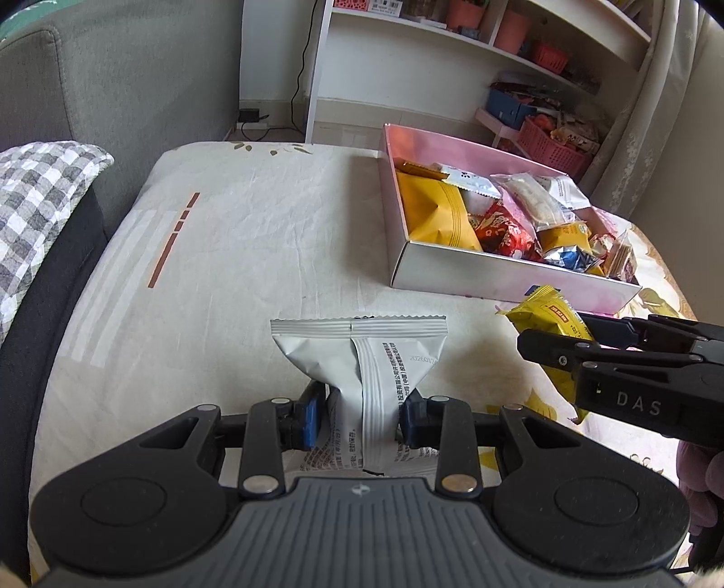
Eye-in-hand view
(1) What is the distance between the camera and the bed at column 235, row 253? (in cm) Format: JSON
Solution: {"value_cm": 23.5}
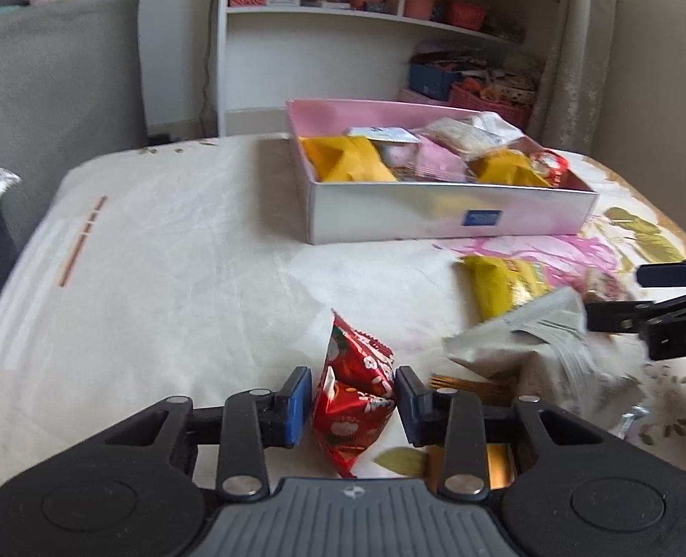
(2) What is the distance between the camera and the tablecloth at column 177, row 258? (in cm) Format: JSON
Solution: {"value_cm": 22.9}
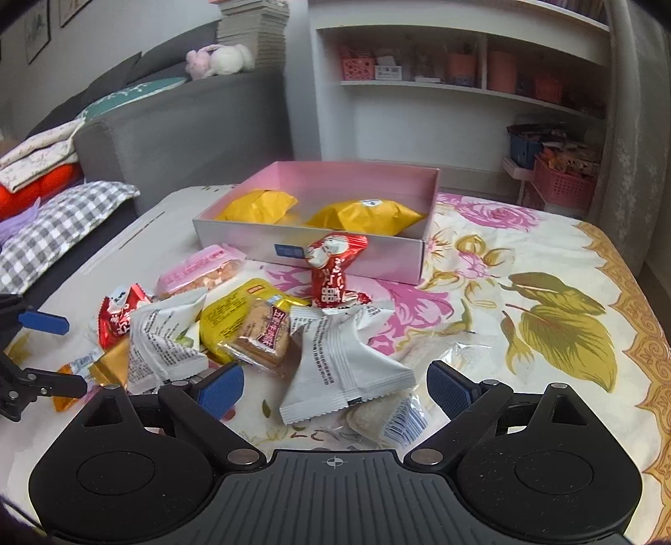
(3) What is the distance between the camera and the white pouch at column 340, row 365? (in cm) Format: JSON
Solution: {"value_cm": 16.7}
